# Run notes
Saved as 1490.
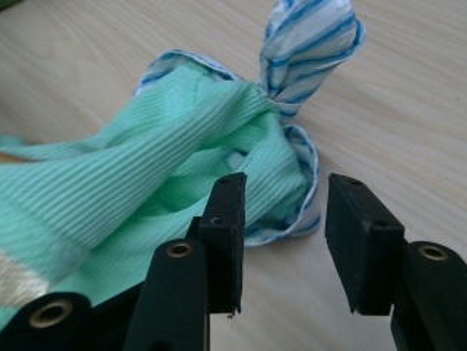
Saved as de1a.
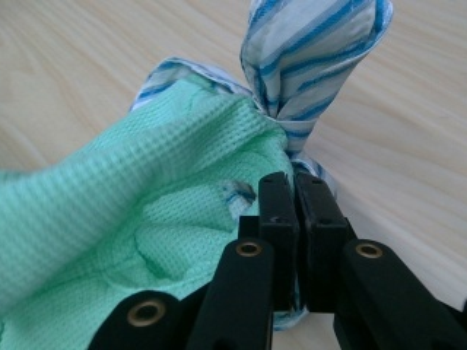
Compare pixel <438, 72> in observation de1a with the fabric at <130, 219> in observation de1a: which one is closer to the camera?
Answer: fabric at <130, 219> in observation de1a
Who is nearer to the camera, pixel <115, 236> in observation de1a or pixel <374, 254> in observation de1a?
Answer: pixel <374, 254> in observation de1a
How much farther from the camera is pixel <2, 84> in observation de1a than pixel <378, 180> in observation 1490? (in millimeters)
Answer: 43
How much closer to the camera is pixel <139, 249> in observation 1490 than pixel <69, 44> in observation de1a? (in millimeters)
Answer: 85
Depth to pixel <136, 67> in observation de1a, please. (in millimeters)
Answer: 204
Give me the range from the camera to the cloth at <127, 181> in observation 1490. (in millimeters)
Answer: 137
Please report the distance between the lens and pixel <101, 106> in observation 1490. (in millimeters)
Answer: 219
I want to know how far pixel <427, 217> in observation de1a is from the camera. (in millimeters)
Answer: 140
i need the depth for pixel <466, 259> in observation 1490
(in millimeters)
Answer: 143
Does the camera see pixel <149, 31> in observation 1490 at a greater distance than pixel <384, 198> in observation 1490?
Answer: Yes
